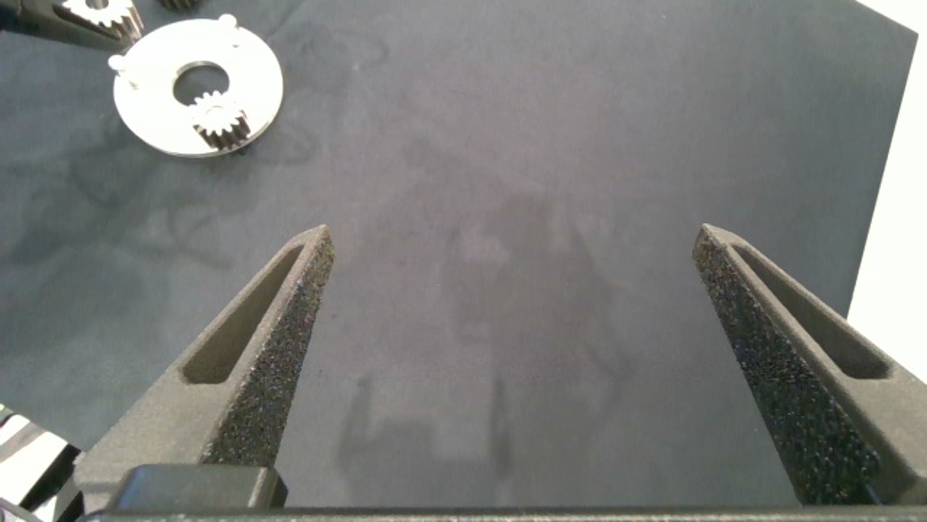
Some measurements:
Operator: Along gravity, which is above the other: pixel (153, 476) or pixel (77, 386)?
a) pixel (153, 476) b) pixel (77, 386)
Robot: a
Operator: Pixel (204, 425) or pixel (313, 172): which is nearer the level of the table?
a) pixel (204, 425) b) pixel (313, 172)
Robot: b
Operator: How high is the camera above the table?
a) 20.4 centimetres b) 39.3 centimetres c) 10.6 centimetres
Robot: b
